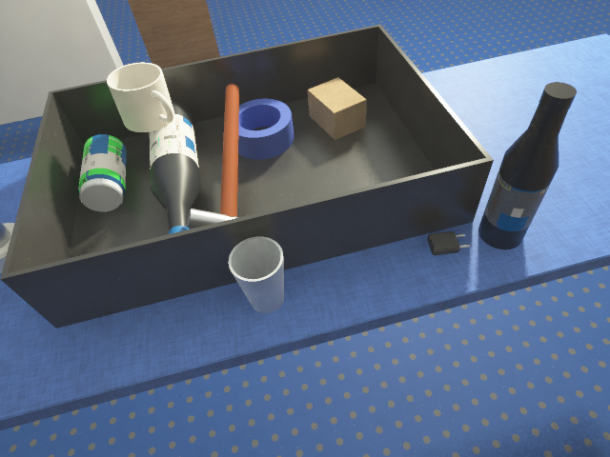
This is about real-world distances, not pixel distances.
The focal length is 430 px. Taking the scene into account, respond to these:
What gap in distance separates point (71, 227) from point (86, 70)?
1.897m

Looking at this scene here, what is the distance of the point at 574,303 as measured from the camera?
138.0 centimetres

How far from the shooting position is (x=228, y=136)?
2.278 ft

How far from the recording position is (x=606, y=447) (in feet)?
3.657

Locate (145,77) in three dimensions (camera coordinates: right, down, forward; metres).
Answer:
(-0.267, -0.253, 0.719)

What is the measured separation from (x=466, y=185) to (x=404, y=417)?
2.851ft

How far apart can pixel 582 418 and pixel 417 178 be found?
1052 millimetres

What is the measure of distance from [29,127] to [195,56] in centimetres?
116.0

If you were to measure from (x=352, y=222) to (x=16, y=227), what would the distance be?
421 millimetres

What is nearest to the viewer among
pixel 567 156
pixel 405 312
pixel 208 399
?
pixel 405 312

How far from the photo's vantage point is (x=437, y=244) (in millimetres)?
591

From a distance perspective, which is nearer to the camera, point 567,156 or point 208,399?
point 567,156

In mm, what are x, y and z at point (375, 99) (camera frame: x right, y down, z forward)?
(138, -254, 843)

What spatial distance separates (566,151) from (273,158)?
19.32 inches

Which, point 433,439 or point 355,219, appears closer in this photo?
point 355,219

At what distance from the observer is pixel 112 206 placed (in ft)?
2.271

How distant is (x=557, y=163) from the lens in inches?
19.27

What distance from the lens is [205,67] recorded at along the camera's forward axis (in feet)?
2.514

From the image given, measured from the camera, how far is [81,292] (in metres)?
0.533

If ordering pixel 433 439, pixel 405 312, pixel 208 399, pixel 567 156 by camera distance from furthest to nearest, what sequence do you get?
pixel 208 399 > pixel 433 439 > pixel 567 156 > pixel 405 312

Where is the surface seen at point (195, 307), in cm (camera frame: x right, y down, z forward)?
(-14.7, 10.7, 57.6)

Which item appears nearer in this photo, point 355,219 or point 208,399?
point 355,219

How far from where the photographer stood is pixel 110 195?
67.5cm
